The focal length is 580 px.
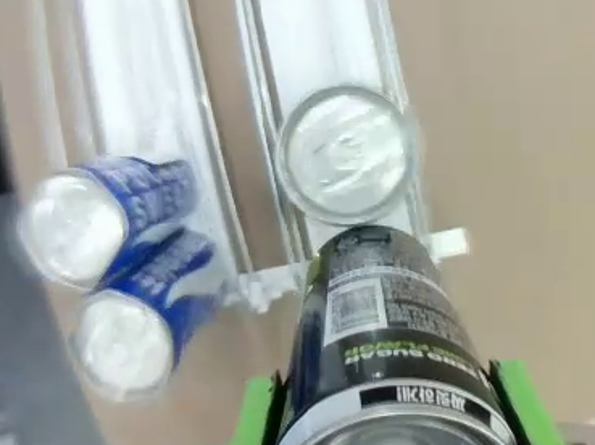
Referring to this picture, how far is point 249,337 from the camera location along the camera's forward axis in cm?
38.9

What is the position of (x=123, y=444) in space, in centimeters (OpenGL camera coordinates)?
(-13.6, -16.6, -41.0)

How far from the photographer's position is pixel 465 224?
366 mm

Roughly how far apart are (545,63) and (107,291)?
293 millimetres

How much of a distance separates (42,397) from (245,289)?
4.223 ft

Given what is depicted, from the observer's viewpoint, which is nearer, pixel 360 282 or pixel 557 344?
pixel 360 282

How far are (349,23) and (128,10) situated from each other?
14.3 centimetres

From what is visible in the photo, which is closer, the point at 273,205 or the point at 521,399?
the point at 521,399

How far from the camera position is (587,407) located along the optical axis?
38.2 centimetres

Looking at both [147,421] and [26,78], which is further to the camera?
[147,421]

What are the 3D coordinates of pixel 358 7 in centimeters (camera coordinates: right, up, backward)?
(3.5, 13.3, -34.1)

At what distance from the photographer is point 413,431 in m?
0.103

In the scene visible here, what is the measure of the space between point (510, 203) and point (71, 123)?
297mm

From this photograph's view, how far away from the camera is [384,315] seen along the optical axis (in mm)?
135

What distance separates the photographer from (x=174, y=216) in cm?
31.6

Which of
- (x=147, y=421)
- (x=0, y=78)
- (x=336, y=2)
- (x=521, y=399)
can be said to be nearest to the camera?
(x=521, y=399)

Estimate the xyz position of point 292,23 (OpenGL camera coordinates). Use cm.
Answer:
(-0.5, 12.3, -34.6)

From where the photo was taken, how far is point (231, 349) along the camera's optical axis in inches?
15.39

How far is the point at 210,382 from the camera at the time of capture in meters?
0.396

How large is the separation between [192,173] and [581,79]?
26.0cm

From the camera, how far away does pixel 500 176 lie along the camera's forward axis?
1.176ft

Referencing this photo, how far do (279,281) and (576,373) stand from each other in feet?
0.734

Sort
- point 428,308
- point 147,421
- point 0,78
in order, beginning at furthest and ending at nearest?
point 147,421 → point 0,78 → point 428,308
